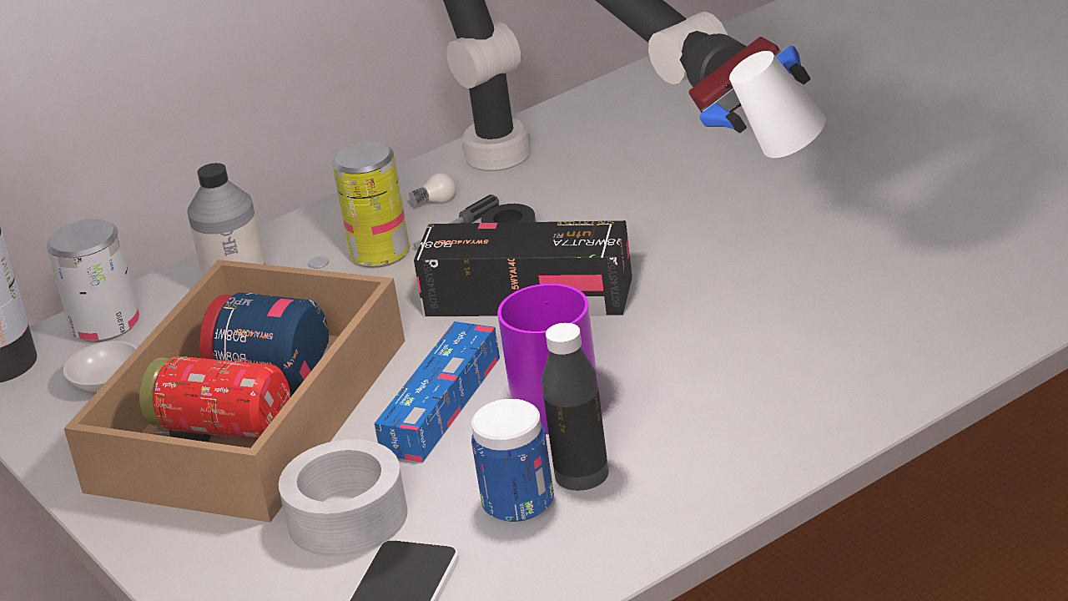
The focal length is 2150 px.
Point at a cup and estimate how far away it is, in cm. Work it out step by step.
Location: (775, 105)
Edges: (753, 54), (800, 148)
Size in pixels = √((800 − 753)² + (148 − 54)²) = 105 px
Actual size ≈ 9.8 cm
Distance from the camera = focal length × actual size ÷ size in pixels = 2150 × 9.8 ÷ 105 = 200.7 cm
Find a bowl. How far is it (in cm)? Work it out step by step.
Location: (97, 364)
Edges: (74, 384), (114, 340)
Size in pixels = √((114 − 74)² + (384 − 340)²) = 59 px
Actual size ≈ 6.2 cm
Distance from the camera = focal length × actual size ÷ size in pixels = 2150 × 6.2 ÷ 59 = 225.9 cm
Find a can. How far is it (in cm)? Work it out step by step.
Location: (370, 204)
Edges: (359, 143), (383, 265)
Size in pixels = √((383 − 359)² + (265 − 143)²) = 124 px
Actual size ≈ 13.2 cm
Distance from the camera = focal length × actual size ÷ size in pixels = 2150 × 13.2 ÷ 124 = 228.9 cm
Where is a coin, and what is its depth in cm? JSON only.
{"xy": [318, 262], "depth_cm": 231.8}
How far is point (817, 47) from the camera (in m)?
2.62
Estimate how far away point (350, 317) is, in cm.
216.6
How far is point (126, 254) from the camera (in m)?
2.70
